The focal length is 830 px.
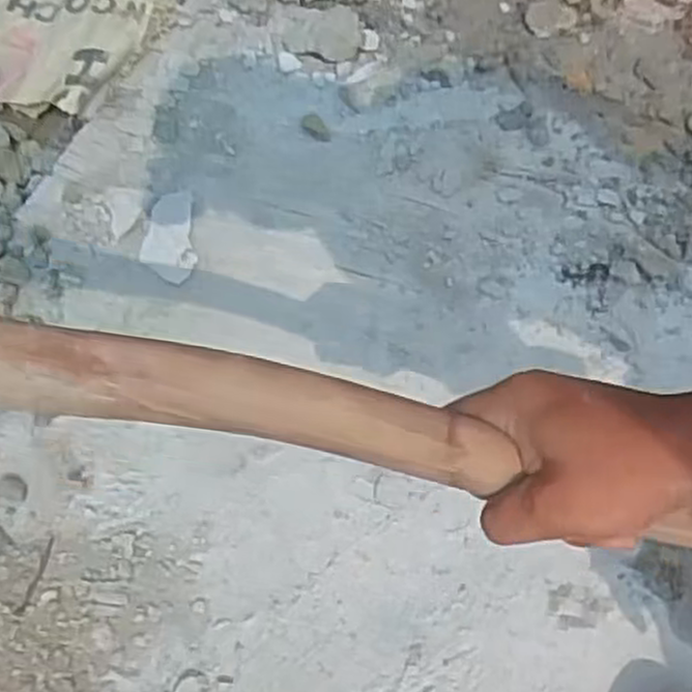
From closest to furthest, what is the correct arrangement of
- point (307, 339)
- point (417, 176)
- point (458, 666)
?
point (458, 666) → point (307, 339) → point (417, 176)

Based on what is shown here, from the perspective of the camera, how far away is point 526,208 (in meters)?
0.931

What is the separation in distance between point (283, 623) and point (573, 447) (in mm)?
444

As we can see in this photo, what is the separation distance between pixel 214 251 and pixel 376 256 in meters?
0.173

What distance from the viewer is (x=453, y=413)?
0.373 metres

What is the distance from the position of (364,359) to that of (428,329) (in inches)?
2.95

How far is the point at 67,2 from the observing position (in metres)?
1.011

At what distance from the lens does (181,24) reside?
3.386 feet

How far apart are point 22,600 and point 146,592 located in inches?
4.08

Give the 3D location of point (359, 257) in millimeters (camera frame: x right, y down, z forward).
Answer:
(15, -96, 897)

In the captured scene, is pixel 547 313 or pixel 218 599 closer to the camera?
pixel 218 599

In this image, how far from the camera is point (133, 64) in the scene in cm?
99.4

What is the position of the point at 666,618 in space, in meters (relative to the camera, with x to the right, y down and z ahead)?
(0.279, 0.237, 0.721)

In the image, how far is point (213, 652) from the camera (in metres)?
0.708

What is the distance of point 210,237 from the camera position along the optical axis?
89.5 centimetres

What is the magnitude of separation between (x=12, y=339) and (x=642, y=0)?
38.71 inches

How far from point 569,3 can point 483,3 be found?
0.108 metres

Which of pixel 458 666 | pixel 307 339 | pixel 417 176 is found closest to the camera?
pixel 458 666

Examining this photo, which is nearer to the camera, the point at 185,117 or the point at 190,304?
the point at 190,304

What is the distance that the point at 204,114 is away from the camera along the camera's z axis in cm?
98.4

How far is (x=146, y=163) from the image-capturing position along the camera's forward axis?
3.107 ft

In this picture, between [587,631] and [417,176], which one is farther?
[417,176]

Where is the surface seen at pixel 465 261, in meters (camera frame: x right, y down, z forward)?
(0.130, -0.091, 0.900)
